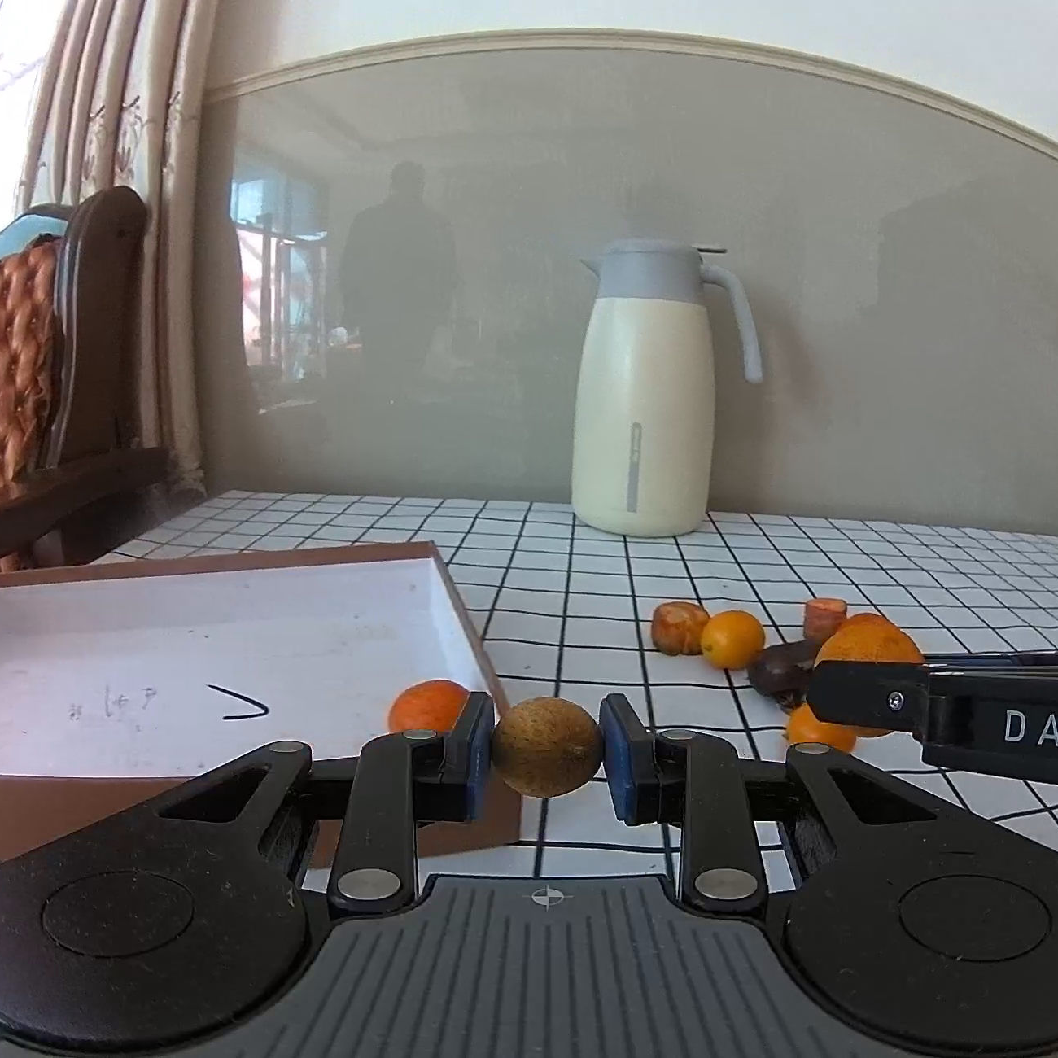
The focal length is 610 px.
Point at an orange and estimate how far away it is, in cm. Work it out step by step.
Location: (732, 640)
Endpoints: (732, 610), (732, 668)
Span in the image = 668 - 610 = 58 px
Physical span ~ 3.2 cm
Distance = focal length * physical span / span in the image = 610 * 3.2 / 58 = 33.7 cm
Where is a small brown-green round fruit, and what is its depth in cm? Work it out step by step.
Location: (546, 747)
Endpoints: (547, 697), (547, 797)
Span in the image = 797 - 697 = 100 px
Physical span ~ 2.3 cm
Distance = focal length * physical span / span in the image = 610 * 2.3 / 100 = 14.0 cm
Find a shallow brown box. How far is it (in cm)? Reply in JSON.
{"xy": [58, 696], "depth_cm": 24.8}
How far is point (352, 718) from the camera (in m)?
0.272
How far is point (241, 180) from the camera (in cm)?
57.8
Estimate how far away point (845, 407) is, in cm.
61.9
